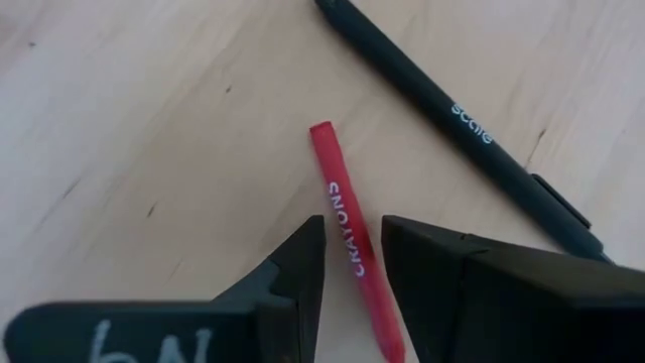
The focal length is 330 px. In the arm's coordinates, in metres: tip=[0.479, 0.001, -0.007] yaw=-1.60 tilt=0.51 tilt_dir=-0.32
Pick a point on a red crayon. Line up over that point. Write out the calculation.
Red crayon: pixel (351, 234)
Where the gripper would land: (352, 234)
Error right in the image ≈ -0.002 m
Error up in the image ≈ 0.001 m
Image right, in the arm's axes = (cos(yaw), sin(yaw)) = (cos(-1.60), sin(-1.60)) = (-0.029, -1.000)
Image up, in the arm's axes = (-sin(yaw), cos(yaw)) = (1.000, -0.029)
Move = error right * image right + error up * image up = -0.002 * (-0.029, -1.000) + 0.001 * (1.000, -0.029) = (0.001, 0.002) m
Target = tip + move = (0.479, 0.001) + (0.001, 0.002) = (0.480, 0.003) m
Length of the move = sqrt(0.001^2 + 0.002^2) = 0.002 m
Lined up to begin with (within 0.02 m)? 0.002 < 0.02, so yes
